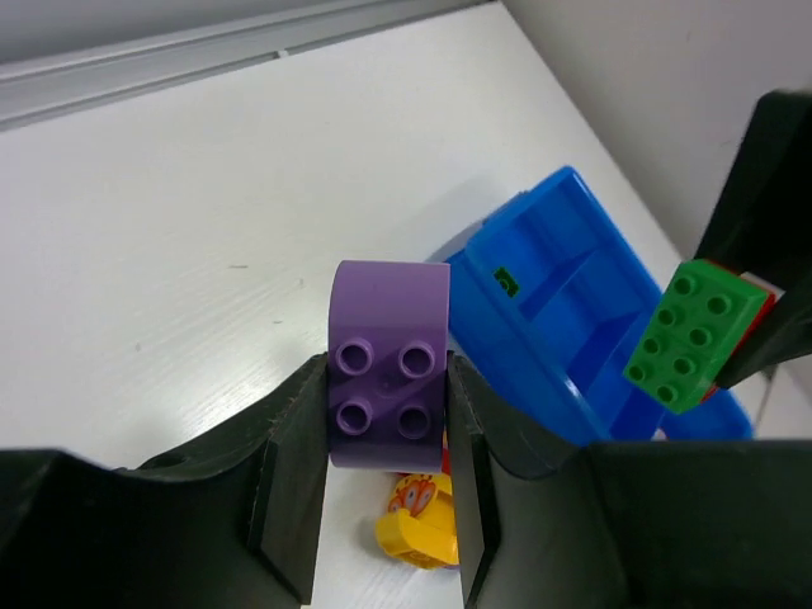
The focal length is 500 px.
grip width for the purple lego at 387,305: 3.1 cm.
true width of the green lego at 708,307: 3.4 cm.
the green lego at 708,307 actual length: 6.0 cm.
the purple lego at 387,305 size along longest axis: 5.7 cm.
